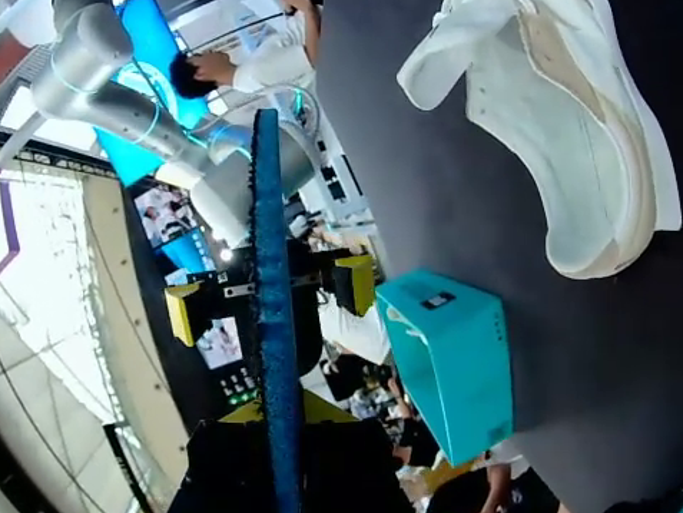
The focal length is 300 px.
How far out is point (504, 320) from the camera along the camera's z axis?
16.67 inches

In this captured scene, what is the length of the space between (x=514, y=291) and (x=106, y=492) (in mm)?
5197

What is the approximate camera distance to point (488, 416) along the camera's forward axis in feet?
1.433

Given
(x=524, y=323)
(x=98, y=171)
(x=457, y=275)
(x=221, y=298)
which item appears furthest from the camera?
(x=98, y=171)

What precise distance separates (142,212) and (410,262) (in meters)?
6.315

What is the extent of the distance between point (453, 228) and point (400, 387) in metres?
2.012

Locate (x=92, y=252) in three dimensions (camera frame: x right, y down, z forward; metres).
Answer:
(-4.400, -0.139, 4.072)

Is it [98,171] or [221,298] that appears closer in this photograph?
[221,298]

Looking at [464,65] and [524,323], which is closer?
[464,65]

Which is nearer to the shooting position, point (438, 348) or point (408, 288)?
point (438, 348)

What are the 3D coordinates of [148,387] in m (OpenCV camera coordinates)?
(-3.432, 2.376, 4.288)

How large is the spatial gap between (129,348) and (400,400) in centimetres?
473.9

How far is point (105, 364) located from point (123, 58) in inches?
216.09

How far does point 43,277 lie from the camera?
2.912 m

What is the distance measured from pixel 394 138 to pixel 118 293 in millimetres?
5692

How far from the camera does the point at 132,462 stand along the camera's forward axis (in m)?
3.423

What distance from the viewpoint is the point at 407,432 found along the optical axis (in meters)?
1.940

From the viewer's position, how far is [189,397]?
504.8 centimetres

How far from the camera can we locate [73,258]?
367.6 centimetres

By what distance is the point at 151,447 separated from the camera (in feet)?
12.636

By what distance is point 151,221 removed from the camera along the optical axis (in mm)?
5398

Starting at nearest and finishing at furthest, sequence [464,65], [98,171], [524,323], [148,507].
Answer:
1. [464,65]
2. [524,323]
3. [148,507]
4. [98,171]

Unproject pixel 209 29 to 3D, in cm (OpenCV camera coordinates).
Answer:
(-100.2, -196.4, 185.4)
